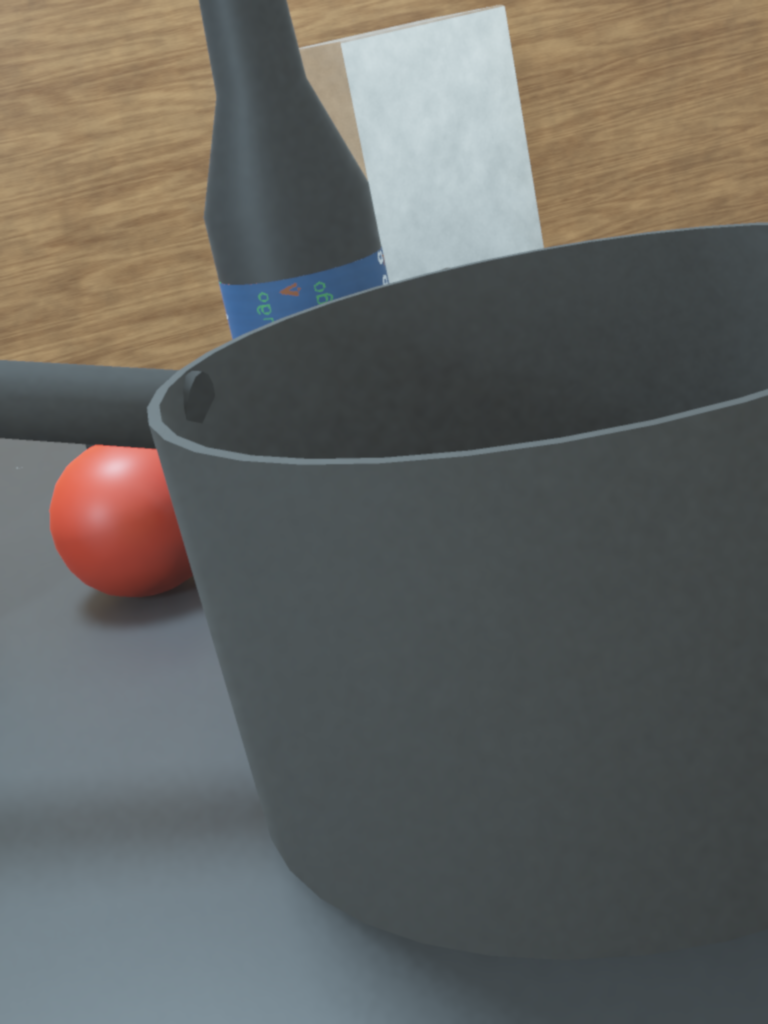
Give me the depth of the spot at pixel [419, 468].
0.27 m
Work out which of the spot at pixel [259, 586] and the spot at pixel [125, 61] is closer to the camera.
the spot at pixel [259, 586]
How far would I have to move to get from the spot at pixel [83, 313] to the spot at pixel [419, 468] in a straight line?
2.71 m
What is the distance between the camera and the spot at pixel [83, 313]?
2.88 m
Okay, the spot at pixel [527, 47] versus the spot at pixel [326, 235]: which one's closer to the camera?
the spot at pixel [326, 235]
